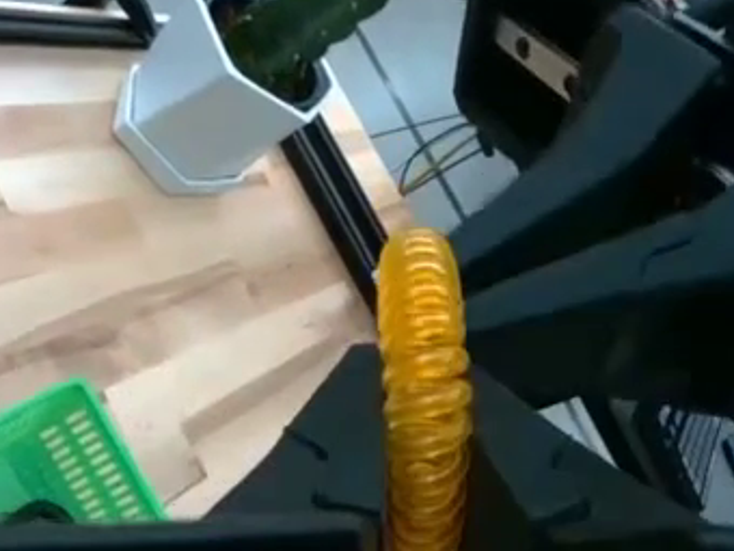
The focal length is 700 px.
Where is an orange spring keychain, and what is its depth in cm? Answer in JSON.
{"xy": [419, 277], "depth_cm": 9.3}
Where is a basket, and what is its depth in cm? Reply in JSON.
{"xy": [46, 454], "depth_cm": 41.9}
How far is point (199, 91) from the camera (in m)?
0.539
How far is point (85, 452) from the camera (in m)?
0.409
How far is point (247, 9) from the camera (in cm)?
56.1
